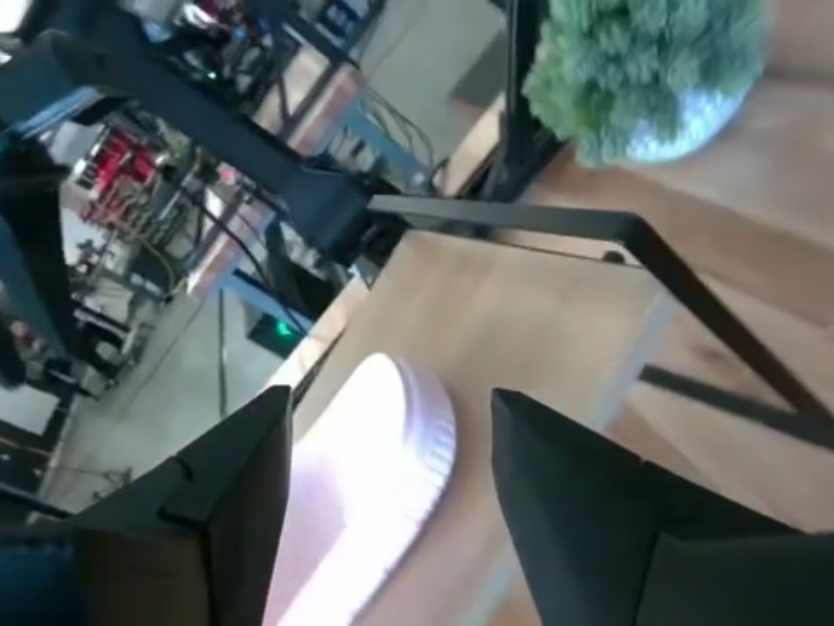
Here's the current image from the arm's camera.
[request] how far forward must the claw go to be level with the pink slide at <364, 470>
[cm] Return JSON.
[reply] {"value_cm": 10.4}
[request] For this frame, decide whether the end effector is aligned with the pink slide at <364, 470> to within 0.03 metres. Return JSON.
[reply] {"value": false}
